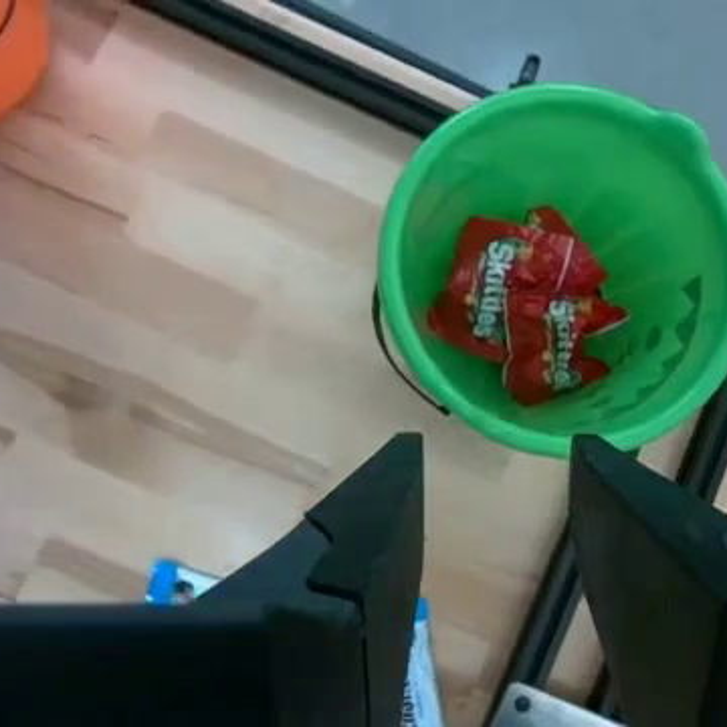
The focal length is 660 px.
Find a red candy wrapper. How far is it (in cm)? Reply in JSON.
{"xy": [548, 370], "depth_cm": 36.9}
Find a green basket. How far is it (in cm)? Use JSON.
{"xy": [570, 148], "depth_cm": 33.0}
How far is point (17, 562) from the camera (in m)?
0.377
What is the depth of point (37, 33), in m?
0.378
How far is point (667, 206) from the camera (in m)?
0.326
